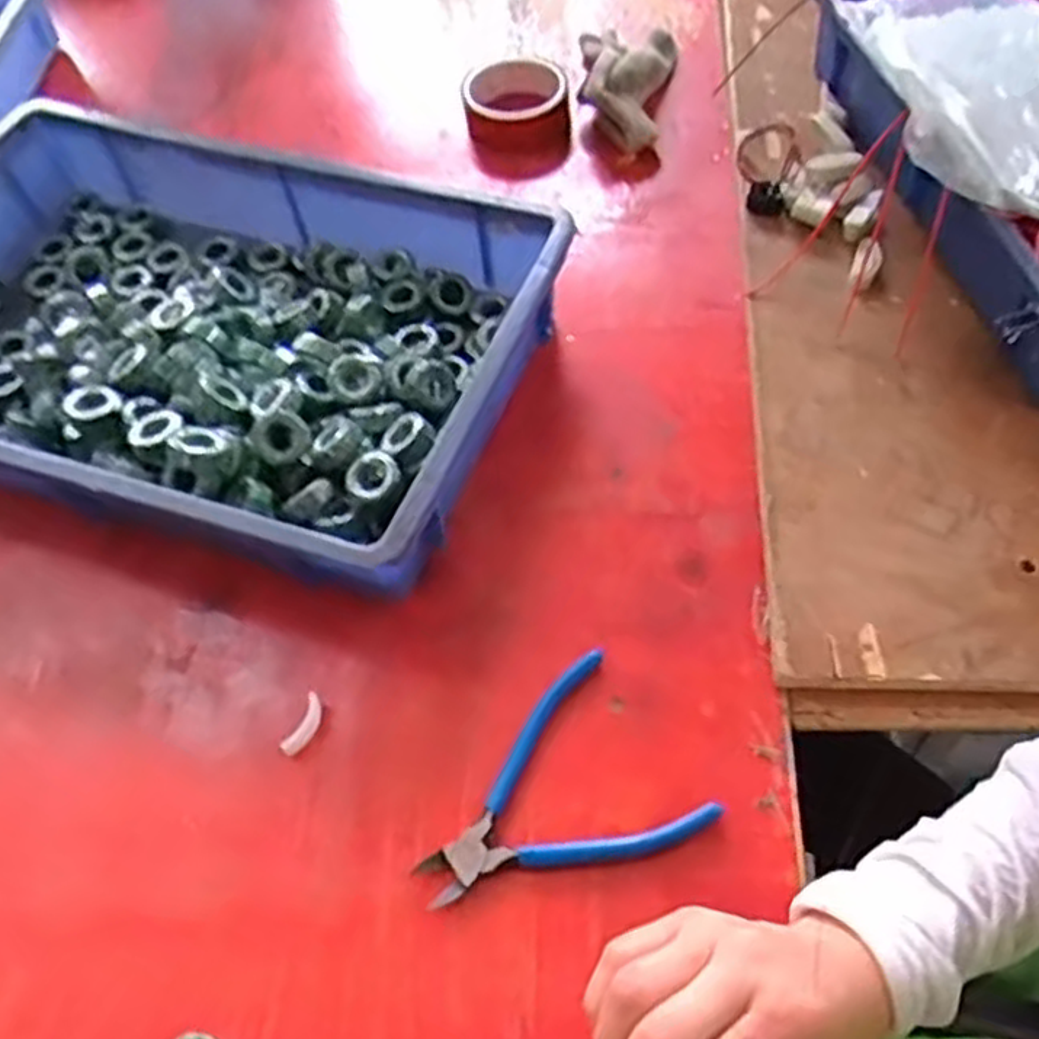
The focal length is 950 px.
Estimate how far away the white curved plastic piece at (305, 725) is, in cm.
52.0
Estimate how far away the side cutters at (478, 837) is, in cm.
49.4
